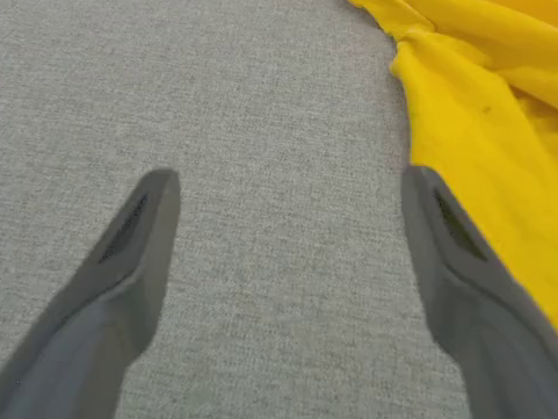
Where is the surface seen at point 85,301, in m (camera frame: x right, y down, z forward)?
(-0.026, 0.012, 0.076)

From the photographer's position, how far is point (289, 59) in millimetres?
251

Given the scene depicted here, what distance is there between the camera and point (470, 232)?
3.49 inches

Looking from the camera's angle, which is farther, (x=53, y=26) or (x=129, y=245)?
(x=53, y=26)

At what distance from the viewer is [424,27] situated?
25.6cm

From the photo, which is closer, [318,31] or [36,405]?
[36,405]

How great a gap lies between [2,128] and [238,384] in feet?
0.440

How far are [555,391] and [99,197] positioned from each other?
0.522 feet

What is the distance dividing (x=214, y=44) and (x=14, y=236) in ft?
0.410

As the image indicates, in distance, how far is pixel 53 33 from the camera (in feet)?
0.833

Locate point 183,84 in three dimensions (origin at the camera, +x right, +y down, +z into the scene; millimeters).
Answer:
(-40, -54, 234)

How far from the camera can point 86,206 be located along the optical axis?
191 millimetres

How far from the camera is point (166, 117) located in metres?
0.220

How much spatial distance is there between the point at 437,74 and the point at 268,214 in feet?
0.319

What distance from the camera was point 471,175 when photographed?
0.194 metres

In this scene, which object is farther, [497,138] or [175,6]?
[175,6]

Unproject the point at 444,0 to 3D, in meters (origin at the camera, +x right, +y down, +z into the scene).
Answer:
(0.076, -0.096, 0.249)

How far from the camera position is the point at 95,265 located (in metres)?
0.083

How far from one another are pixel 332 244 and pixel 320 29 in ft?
0.433

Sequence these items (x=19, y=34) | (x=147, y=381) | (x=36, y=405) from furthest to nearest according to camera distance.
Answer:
(x=19, y=34) → (x=147, y=381) → (x=36, y=405)

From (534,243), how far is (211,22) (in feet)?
0.581

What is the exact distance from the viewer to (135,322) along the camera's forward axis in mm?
83

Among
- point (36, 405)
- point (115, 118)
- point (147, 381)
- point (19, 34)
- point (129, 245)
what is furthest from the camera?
point (19, 34)
